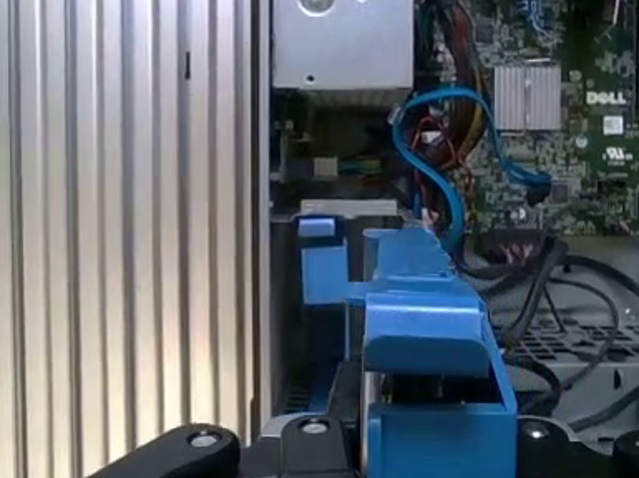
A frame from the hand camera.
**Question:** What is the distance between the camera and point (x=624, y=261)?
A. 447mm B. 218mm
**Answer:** A.

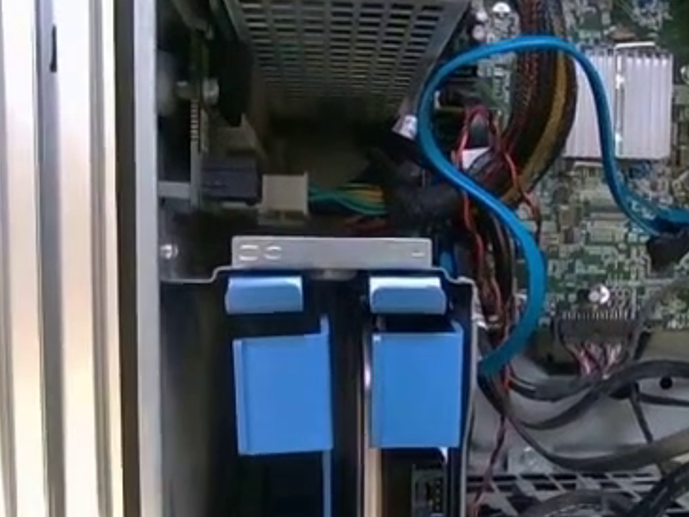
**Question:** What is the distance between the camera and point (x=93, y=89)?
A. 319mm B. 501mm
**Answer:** A.

